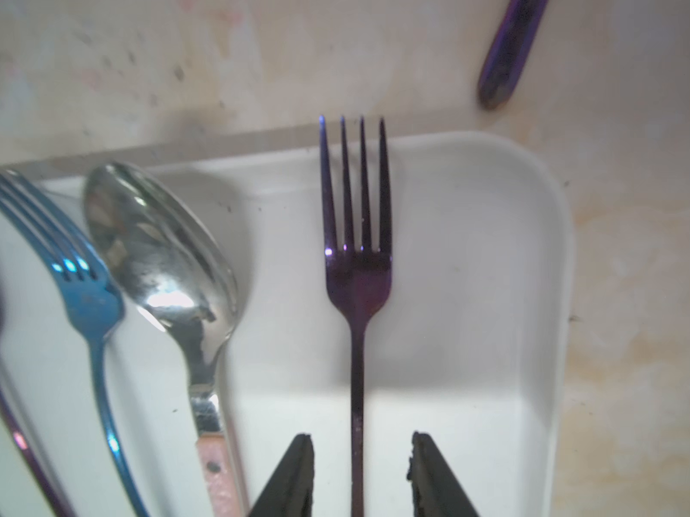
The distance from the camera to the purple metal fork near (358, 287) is 4.0 in.
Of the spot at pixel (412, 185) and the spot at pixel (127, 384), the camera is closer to the spot at pixel (412, 185).
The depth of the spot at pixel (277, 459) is 5.1 in.
